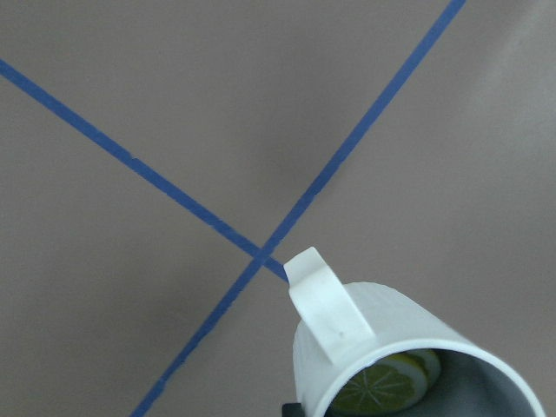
Q: the depth at point (424, 131) in cm?
A: 33.7 centimetres
Q: Can you measure point (424, 131) to point (416, 44) in cm?
A: 7.0 centimetres
Q: For this image, determine the depth of point (416, 44). Answer in cm.
A: 32.7 centimetres
Q: Depth of point (474, 233) from the viewer in cm?
A: 35.2 centimetres
Q: Work out how far point (81, 372) is from the camera's viewpoint. Answer in cm.
A: 34.8 centimetres
Q: In this picture, how far from the camera is point (315, 238) in cm?
A: 34.4 centimetres
Q: What depth does the camera see point (17, 377) at in cm?
A: 34.5 centimetres
Q: Tell me the distance from the viewpoint to point (189, 353). Answer in cm.
A: 35.2 centimetres
